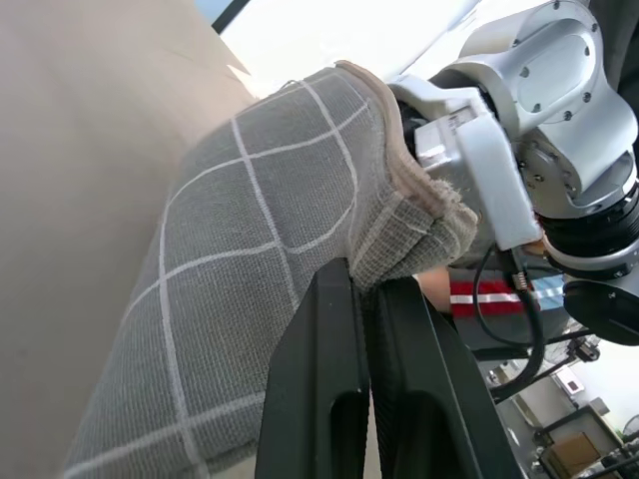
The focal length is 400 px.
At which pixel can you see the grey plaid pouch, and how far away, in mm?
(260, 249), 116 mm

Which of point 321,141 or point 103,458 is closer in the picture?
point 103,458

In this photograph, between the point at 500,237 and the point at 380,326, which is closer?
the point at 380,326

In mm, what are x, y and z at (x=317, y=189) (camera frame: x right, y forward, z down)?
(-1, 127, -18)

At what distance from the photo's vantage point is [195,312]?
10.4 cm

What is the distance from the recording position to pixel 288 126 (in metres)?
0.148

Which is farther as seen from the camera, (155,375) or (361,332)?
(155,375)

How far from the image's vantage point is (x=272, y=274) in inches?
4.37

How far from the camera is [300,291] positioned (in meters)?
0.108

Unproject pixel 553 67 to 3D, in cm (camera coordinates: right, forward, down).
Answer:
(9.8, 16.4, -7.5)

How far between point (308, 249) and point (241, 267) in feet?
0.065

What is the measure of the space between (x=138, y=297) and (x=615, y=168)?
0.237 metres

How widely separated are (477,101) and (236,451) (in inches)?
4.58

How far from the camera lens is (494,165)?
104 millimetres

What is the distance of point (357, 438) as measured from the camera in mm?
61

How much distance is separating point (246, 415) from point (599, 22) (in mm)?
225

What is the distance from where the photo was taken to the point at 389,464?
6.5 centimetres

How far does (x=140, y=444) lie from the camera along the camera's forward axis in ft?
0.292
